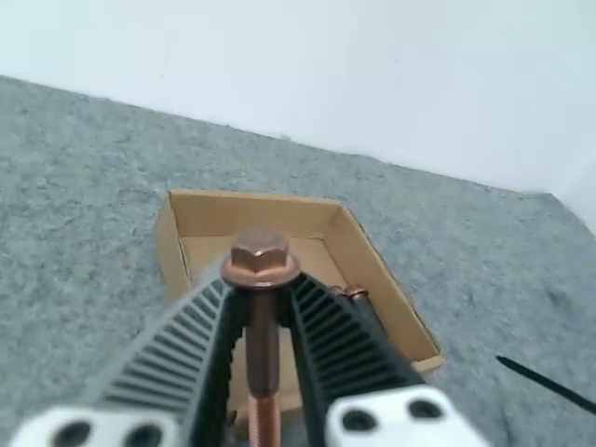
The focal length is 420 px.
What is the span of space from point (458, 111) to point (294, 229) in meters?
0.296

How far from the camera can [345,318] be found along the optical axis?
0.095 m

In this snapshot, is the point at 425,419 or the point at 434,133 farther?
the point at 434,133

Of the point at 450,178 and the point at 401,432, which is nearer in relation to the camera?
the point at 401,432

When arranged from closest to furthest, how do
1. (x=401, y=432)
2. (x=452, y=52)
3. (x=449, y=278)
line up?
(x=401, y=432) → (x=449, y=278) → (x=452, y=52)

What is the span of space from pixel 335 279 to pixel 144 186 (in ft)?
0.556

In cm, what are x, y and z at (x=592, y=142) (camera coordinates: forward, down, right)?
(61.4, -12.1, 43.3)

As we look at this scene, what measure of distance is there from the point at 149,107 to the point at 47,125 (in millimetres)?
98

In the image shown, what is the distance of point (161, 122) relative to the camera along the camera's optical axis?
0.416 metres

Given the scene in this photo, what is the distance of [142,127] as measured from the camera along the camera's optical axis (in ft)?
1.302

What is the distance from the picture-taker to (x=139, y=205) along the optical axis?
31.7cm

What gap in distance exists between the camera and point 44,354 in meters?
0.211

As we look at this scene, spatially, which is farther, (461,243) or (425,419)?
(461,243)

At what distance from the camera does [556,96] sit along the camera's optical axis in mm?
539

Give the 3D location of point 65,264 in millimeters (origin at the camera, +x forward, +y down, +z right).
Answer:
(256, 23, -140)

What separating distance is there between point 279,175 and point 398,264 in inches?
5.71

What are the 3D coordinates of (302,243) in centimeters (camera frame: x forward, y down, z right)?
(35.7, 1.5, 0.5)

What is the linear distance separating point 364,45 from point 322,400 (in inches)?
16.54

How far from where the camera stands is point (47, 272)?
0.247m

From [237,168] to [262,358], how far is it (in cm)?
30.4

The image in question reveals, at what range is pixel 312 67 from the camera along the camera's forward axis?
1.421 feet

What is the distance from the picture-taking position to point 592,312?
1.464 ft

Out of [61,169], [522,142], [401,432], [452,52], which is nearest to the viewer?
[401,432]
